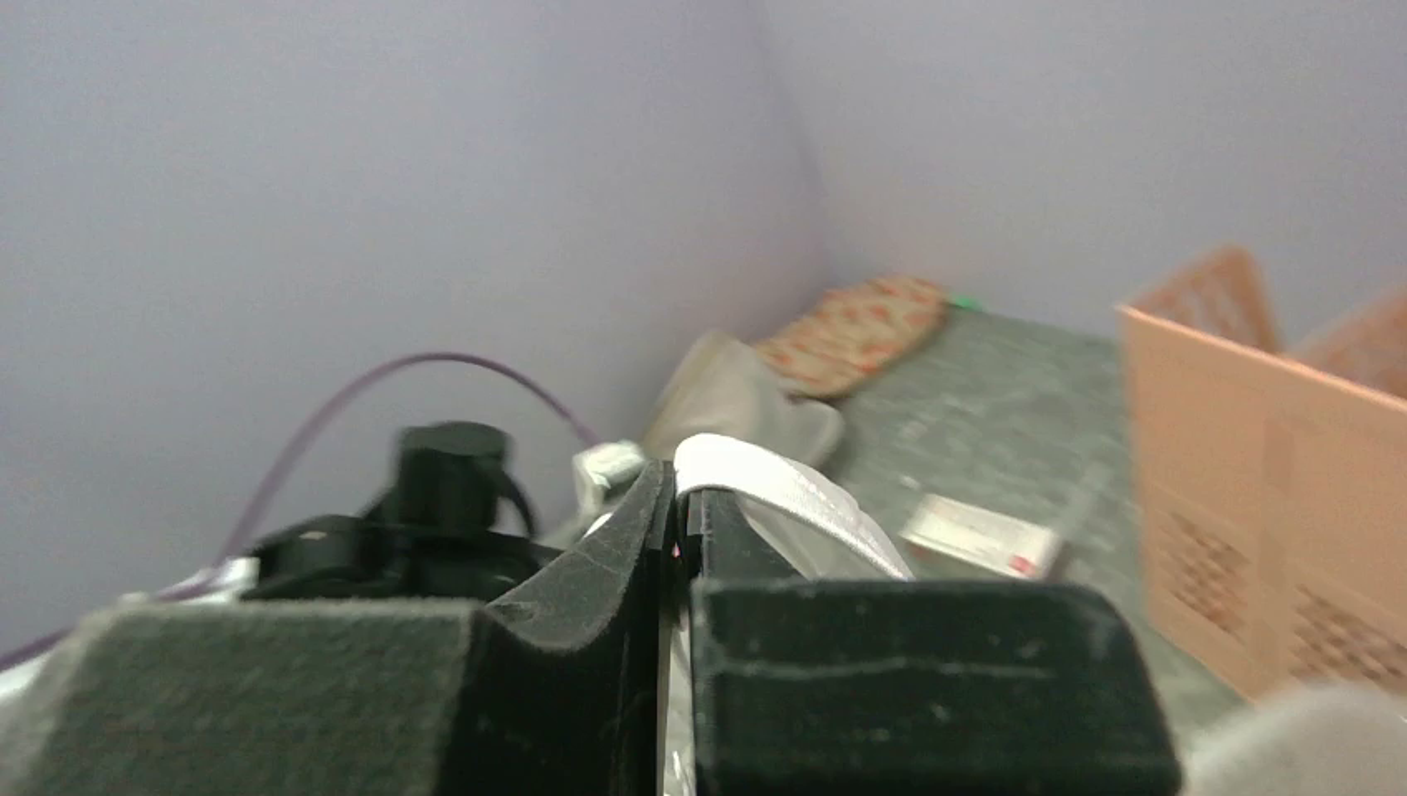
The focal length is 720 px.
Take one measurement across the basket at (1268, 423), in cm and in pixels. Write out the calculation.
Real span ~ 23.4 cm
Edges: (1264, 297), (1264, 692)
Apparent span = 692 - 297 = 395 px
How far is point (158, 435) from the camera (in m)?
0.622
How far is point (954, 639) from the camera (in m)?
0.032
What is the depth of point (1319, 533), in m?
0.328
